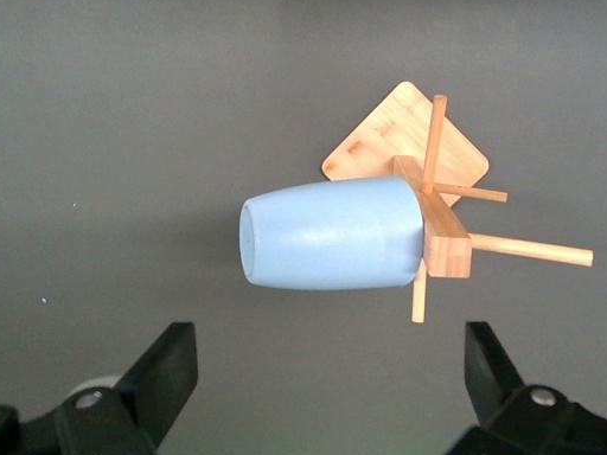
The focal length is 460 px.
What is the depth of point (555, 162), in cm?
60.6
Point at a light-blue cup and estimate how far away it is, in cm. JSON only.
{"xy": [344, 234], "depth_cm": 27.1}
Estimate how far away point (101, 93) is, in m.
0.604
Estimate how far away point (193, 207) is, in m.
0.628
